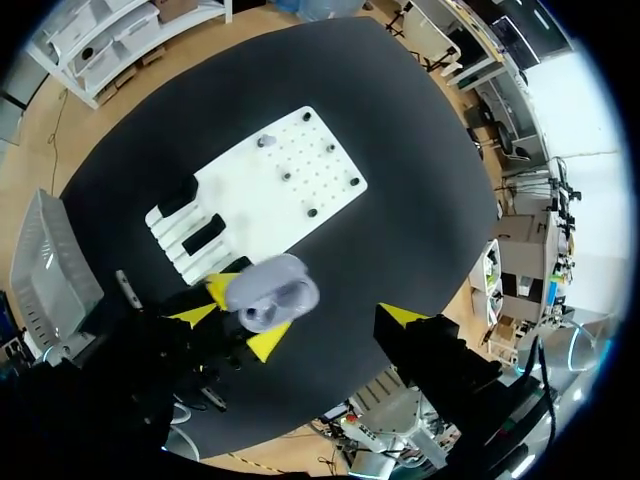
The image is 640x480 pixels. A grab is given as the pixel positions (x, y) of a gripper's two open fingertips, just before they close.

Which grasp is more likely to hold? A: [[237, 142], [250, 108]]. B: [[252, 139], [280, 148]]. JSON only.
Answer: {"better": "B", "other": "misses"}

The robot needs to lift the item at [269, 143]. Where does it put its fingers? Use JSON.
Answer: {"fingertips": [[242, 140], [289, 150]]}

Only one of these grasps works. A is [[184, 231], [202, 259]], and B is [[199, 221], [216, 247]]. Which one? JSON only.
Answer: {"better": "A", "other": "blocked"}

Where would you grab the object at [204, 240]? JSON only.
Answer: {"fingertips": [[178, 248], [234, 215]]}

